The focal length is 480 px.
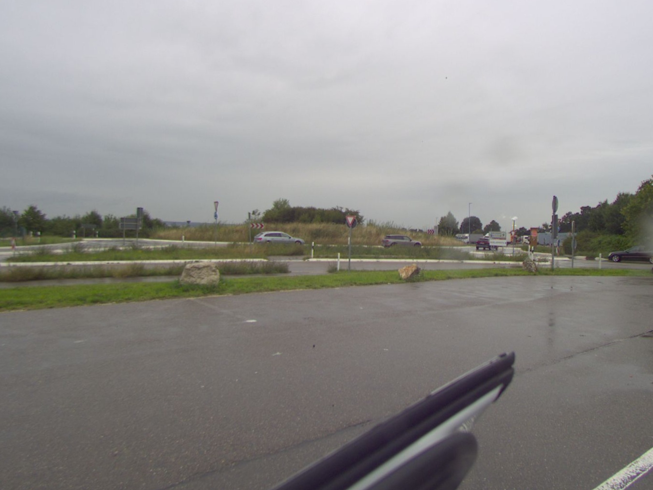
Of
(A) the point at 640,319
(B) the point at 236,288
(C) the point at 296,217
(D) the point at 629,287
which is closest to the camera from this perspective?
(A) the point at 640,319

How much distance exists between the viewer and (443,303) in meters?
9.42

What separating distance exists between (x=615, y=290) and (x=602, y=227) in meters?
55.5

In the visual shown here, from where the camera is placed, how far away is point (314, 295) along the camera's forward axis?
10.1 metres

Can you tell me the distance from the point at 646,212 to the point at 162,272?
23.6 metres

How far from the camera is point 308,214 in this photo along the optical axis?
6718cm

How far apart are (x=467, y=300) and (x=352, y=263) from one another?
22322mm

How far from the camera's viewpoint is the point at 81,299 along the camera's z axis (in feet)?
30.4

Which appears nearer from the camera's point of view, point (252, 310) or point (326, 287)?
point (252, 310)

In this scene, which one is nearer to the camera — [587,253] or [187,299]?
[187,299]

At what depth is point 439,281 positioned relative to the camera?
42.9 feet

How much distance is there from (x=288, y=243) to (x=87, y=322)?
33110 millimetres

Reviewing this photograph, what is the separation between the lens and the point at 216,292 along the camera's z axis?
10.4 metres

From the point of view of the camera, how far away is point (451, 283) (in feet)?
42.3

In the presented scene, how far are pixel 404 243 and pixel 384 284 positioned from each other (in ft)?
97.6

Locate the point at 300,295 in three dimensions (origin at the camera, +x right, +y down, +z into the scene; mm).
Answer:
(-541, 1022, 10083)

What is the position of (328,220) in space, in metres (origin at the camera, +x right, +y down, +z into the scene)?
(0.40, -3.38, 67.07)

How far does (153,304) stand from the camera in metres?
8.75

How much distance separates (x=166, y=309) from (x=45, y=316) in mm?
1715

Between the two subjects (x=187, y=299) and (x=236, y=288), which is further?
(x=236, y=288)

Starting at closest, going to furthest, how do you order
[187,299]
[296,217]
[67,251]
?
[187,299]
[67,251]
[296,217]

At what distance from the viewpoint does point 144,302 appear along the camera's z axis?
893 centimetres

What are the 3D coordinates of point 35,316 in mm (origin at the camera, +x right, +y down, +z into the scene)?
(-4403, 1036, 7632)
